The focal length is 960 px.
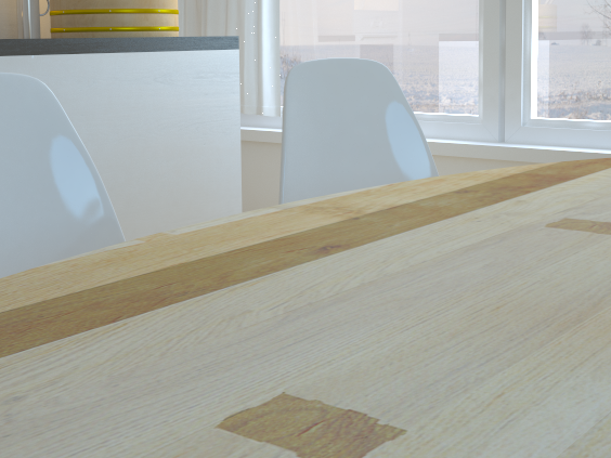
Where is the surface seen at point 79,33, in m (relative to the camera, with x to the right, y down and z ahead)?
(-0.63, -0.55, 2.62)

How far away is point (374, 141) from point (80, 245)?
0.74 m

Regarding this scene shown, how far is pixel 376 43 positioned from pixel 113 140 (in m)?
1.66

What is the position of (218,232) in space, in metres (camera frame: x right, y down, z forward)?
(-0.10, 0.00, 1.09)

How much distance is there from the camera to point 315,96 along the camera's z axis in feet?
6.29

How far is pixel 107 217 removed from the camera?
4.92 feet

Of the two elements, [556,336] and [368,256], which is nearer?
[556,336]

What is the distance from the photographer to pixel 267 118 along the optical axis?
4222mm

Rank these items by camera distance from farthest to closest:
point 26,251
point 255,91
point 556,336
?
point 255,91 → point 26,251 → point 556,336

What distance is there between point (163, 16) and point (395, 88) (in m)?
0.95

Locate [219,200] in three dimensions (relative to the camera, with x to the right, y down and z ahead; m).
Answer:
(-0.26, -0.08, 2.84)

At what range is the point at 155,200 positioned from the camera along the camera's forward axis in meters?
2.63

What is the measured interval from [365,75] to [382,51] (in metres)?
1.91

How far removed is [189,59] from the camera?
8.76ft

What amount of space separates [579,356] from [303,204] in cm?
63

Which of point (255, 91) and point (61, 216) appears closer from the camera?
point (61, 216)

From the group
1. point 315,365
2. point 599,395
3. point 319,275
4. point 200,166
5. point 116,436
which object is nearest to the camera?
point 116,436

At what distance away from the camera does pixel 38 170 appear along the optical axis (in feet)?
4.72

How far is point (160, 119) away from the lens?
2.61 meters

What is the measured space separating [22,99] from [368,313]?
854mm

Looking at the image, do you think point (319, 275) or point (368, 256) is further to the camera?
point (368, 256)

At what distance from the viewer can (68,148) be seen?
1.47 metres

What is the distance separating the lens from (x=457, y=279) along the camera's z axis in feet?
2.86
